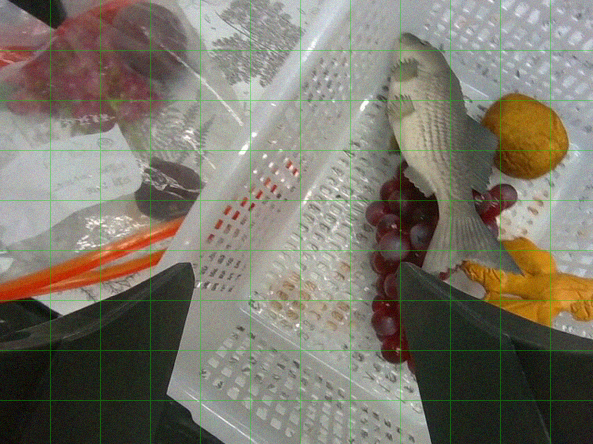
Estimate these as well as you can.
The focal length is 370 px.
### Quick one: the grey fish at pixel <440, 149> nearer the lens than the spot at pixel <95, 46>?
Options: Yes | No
Yes

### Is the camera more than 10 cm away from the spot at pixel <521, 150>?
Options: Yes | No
Yes

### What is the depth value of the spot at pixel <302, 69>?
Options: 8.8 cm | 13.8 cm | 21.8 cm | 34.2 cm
21.8 cm

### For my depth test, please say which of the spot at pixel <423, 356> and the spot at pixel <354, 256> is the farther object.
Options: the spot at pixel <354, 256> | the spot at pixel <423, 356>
the spot at pixel <354, 256>

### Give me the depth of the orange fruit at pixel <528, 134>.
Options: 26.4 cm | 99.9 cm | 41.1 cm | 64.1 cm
26.4 cm

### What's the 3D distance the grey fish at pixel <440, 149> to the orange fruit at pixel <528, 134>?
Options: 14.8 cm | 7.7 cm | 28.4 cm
7.7 cm

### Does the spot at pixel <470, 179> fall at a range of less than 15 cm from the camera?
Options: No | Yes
No

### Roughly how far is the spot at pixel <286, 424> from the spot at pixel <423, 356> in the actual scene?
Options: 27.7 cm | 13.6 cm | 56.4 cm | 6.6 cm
13.6 cm

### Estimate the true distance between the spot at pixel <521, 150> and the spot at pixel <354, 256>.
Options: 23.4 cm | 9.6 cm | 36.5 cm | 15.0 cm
15.0 cm

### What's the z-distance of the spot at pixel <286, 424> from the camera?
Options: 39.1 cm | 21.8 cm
21.8 cm

